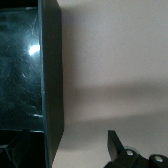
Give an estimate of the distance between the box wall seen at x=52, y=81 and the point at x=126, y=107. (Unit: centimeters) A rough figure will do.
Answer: roughly 14cm
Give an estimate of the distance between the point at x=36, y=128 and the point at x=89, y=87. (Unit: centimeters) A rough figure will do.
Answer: roughly 12cm
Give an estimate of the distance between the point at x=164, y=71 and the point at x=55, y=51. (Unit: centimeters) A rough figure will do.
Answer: roughly 17cm
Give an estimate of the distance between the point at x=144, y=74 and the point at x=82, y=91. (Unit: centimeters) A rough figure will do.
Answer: roughly 10cm
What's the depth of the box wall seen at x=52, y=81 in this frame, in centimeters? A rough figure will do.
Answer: roughly 15cm
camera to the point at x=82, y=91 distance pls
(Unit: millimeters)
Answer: roughly 232mm
